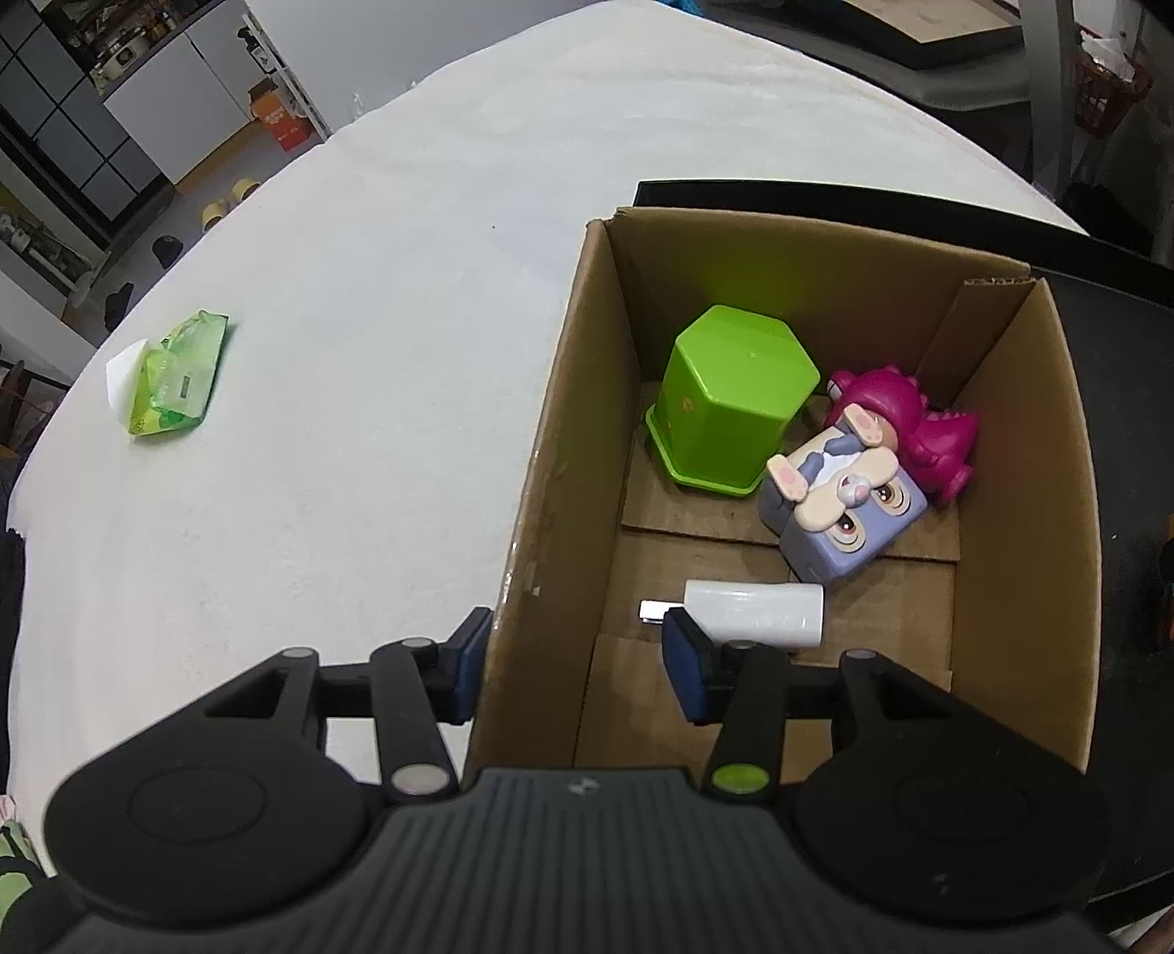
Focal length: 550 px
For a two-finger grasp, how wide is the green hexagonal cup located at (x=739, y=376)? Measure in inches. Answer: 1.7 in
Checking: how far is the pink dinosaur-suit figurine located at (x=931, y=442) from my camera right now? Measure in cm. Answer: 16.1 cm
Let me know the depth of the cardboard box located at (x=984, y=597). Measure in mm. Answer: 142 mm
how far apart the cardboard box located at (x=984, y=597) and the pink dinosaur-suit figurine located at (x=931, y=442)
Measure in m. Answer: 0.057 m
